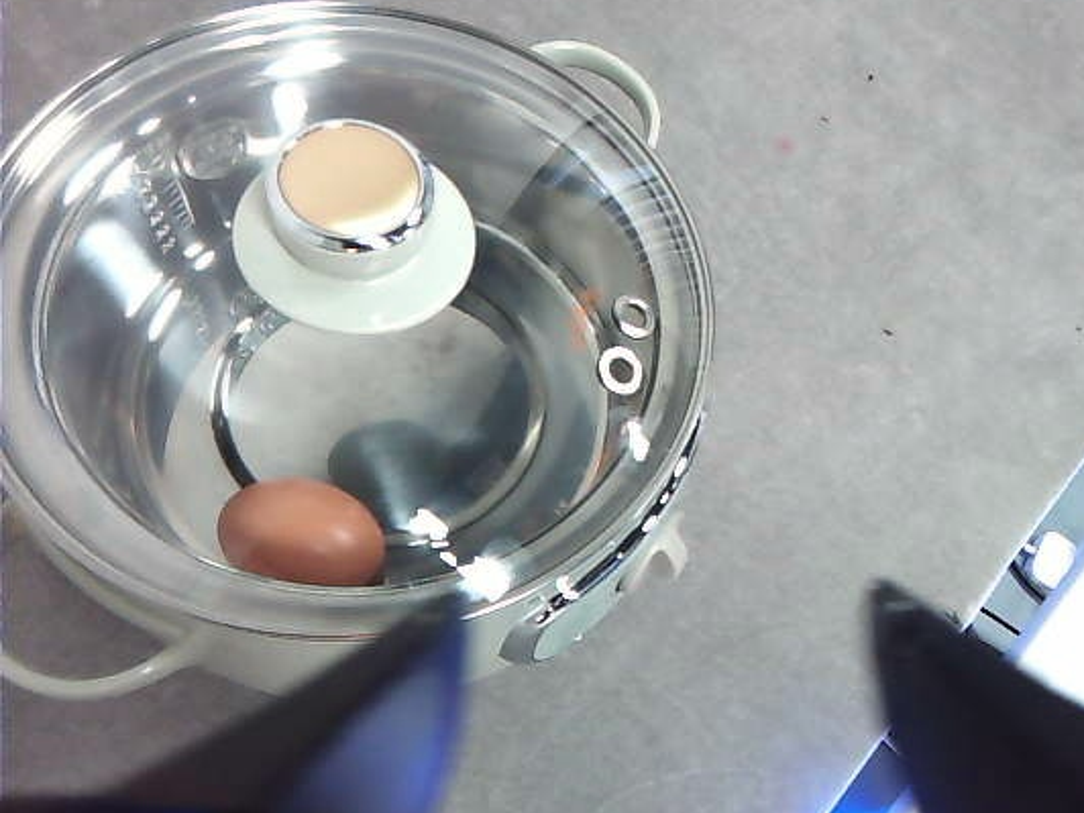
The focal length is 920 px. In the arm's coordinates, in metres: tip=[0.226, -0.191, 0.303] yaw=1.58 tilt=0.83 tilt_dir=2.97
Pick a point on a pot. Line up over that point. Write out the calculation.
Pot: pixel (614, 589)
Going straight down, the gripper lands at: (535, 791)
Offset right in the picture ≈ 0.020 m
Offset up in the picture ≈ 0.062 m
Picture right, in the arm's axes = (cos(yaw), sin(yaw)) = (cos(1.58), sin(1.58)) = (-0.009, 1.000)
Picture up, in the arm's axes = (-sin(yaw), cos(yaw)) = (-1.000, -0.009)
Move = offset right × picture right + offset up × picture up = 0.020 × (-0.009, 1.000) + 0.062 × (-1.000, -0.009) = (-0.062, 0.019) m
Target = tip + move = (0.226, -0.191) + (-0.062, 0.019) = (0.164, -0.172) m
Length of the move = √((-0.062)² + 0.019²) = 0.065 m
Lined up to begin with (within 0.02 m)? 0.065 ≥ 0.02, so no
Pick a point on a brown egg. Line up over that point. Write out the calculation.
Brown egg: pixel (298, 532)
Going straight down, the gripper lands at: (535, 791)
Offset right in the picture ≈ -0.092 m
Offset up in the picture ≈ 0.075 m
Picture right, in the arm's axes = (cos(yaw), sin(yaw)) = (cos(1.58), sin(1.58)) = (-0.009, 1.000)
Picture up, in the arm's axes = (-sin(yaw), cos(yaw)) = (-1.000, -0.009)
Move = offset right × picture right + offset up × picture up = -0.092 × (-0.009, 1.000) + 0.075 × (-1.000, -0.009) = (-0.074, -0.093) m
Target = tip + move = (0.226, -0.191) + (-0.074, -0.093) = (0.152, -0.284) m
Length of the move = √((-0.074)² + (-0.093)²) = 0.119 m
Lined up to begin with (within 0.02 m)? 0.119 ≥ 0.02, so no
